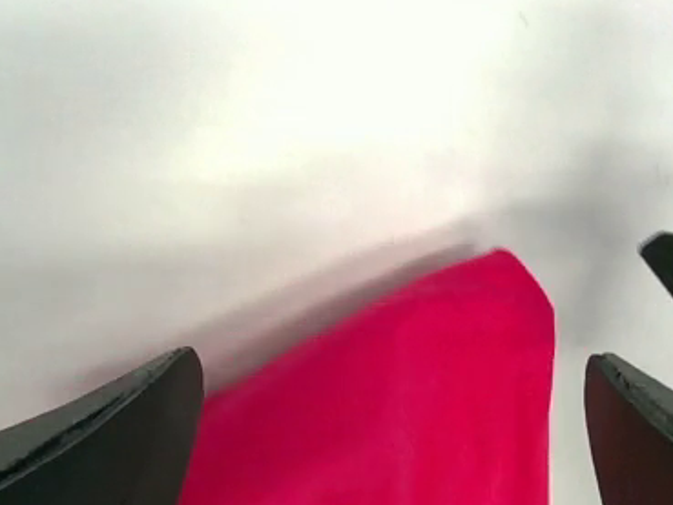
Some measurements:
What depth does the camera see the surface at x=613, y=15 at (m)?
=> 0.424 meters.
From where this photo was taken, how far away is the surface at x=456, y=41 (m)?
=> 0.340 meters.
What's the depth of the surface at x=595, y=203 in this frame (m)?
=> 0.432 meters.
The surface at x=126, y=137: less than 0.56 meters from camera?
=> Yes.
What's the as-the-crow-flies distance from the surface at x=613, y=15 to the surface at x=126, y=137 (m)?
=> 0.316 meters.
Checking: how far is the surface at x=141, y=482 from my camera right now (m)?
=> 0.119 meters.
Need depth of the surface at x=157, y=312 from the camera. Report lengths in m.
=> 0.259 meters.
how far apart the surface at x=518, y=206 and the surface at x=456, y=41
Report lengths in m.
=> 0.097 meters.
